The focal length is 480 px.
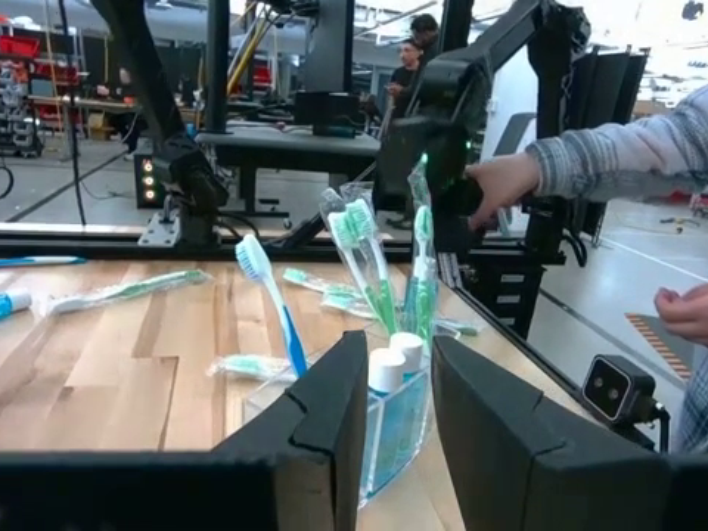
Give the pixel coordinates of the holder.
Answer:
[388, 421]

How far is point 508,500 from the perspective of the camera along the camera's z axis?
2.59 inches

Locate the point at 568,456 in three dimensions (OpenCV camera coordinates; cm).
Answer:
(2.6, 2.3, 5.6)

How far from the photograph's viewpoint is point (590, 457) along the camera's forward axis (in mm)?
56

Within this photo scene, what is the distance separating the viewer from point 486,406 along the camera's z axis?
0.237 ft

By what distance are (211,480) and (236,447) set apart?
2.5 cm

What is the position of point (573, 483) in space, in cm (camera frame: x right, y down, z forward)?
(2.3, 2.3, 4.9)

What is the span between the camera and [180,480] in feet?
0.117

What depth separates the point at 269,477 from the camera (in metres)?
0.035

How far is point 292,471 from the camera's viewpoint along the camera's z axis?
0.040 metres

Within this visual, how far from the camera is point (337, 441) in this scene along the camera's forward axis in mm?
62

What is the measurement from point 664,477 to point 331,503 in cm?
3.7

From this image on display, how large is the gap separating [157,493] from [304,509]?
0.58 inches

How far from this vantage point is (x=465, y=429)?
82mm
